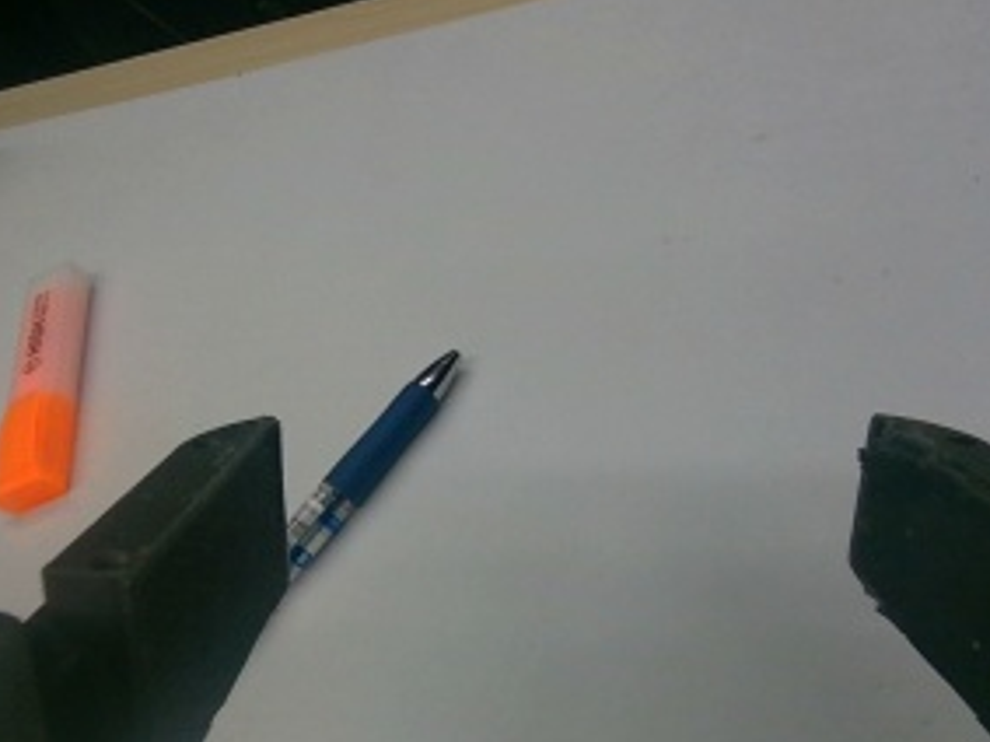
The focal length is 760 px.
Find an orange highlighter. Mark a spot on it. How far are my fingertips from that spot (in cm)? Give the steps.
Where the fingertips would meet: pixel (558, 455), depth ≈ 11.2 cm
Orange highlighter: pixel (33, 439), depth ≈ 25.7 cm
Ahead = object depth - fingertip depth = 25.7 - 11.2 = 14.5 cm
Right of the fingertips ≈ -16.7 cm
Down from the fingertips ≈ 0.3 cm
Total distance = sqrt(ahead^2 + right^2 + down^2) = sqrt(14.5^2 + (-16.7)^2 + 0.3^2) = 22.1 cm
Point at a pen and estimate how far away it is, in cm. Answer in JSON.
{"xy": [369, 460], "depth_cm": 20.9}
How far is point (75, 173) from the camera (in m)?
0.397
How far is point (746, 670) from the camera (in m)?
0.155
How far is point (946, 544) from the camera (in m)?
0.079
